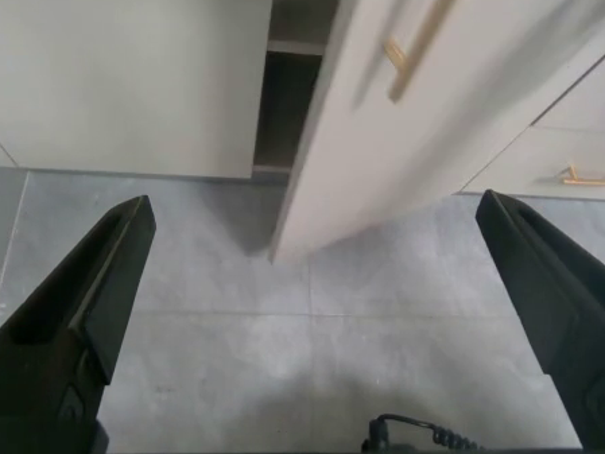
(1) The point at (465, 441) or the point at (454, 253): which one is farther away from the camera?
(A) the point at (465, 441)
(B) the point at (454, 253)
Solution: B
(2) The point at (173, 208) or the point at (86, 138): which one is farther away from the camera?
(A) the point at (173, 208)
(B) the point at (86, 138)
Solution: A
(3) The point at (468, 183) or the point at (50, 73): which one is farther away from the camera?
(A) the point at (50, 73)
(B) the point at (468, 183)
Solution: B
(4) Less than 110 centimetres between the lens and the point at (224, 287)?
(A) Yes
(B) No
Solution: A
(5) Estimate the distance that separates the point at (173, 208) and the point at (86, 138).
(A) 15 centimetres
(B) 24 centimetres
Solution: B
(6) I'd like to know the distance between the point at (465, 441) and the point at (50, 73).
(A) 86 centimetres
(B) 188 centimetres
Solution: A
